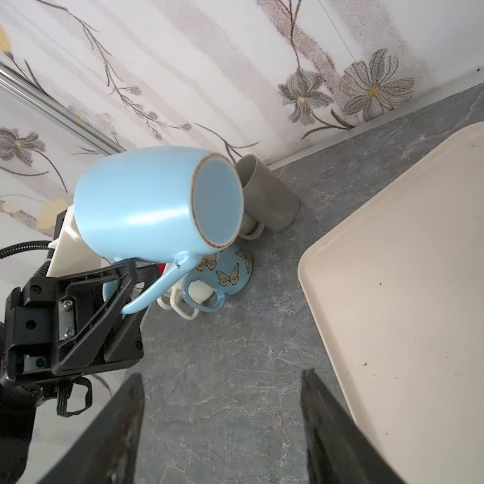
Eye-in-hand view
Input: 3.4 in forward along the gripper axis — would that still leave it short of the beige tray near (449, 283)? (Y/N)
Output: Y
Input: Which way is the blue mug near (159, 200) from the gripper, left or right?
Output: Left
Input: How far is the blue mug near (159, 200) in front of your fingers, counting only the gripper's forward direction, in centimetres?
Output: 8.3 cm
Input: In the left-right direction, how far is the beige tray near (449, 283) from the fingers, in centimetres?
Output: 22.1 cm right
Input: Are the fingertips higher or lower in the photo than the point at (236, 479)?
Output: Higher
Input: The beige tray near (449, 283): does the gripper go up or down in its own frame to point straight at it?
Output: Down
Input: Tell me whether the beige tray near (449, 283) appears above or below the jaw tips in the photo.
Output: Above
